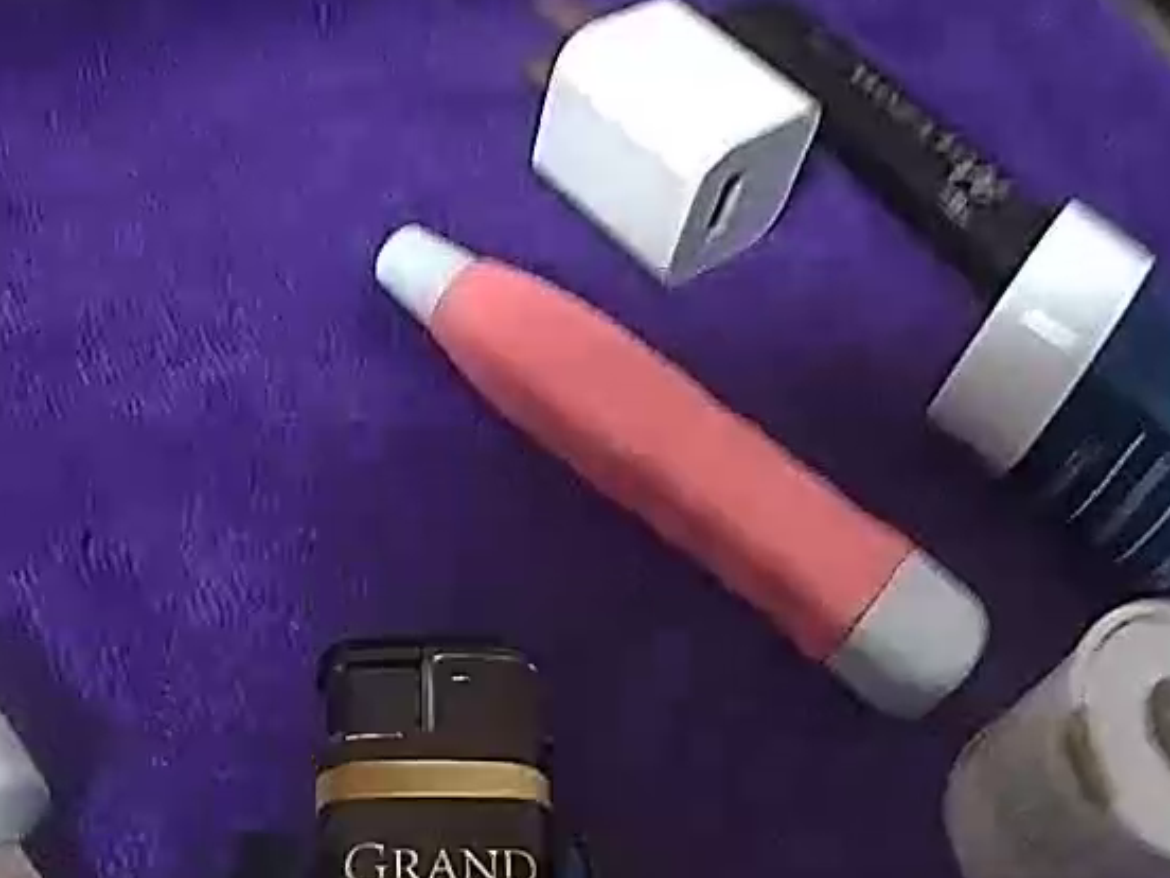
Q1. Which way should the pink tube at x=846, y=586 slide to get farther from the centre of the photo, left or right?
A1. Right.

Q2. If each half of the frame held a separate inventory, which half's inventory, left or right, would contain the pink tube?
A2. Right.

